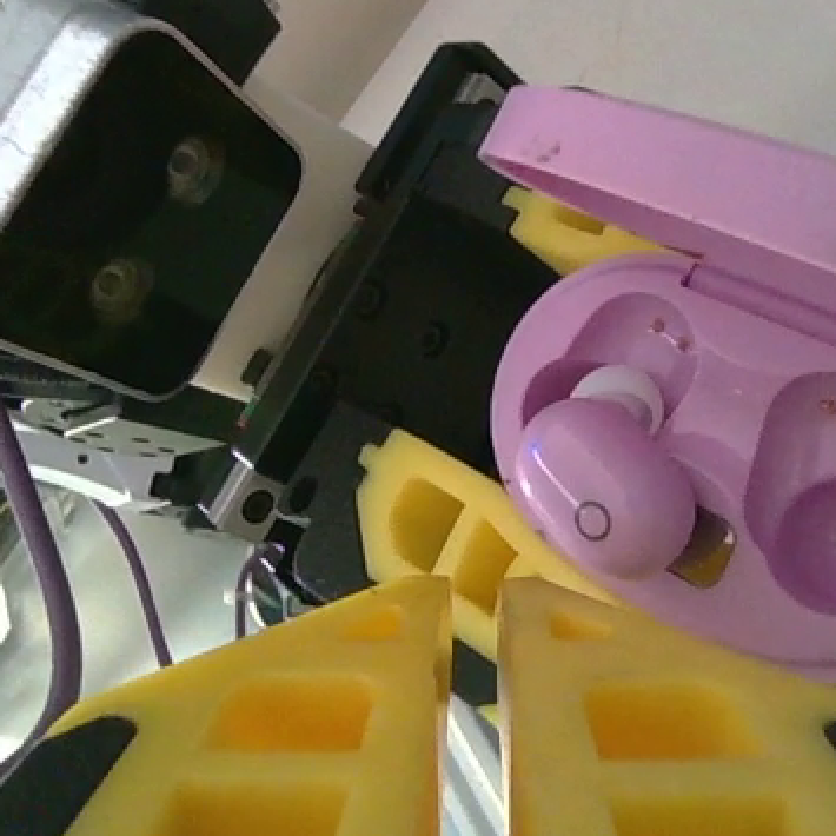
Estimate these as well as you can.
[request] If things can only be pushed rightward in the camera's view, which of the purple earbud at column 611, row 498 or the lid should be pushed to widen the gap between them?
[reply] The lid
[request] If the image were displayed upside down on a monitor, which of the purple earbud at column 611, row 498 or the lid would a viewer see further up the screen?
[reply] The purple earbud
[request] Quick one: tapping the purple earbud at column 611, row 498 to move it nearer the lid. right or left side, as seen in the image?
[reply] Left
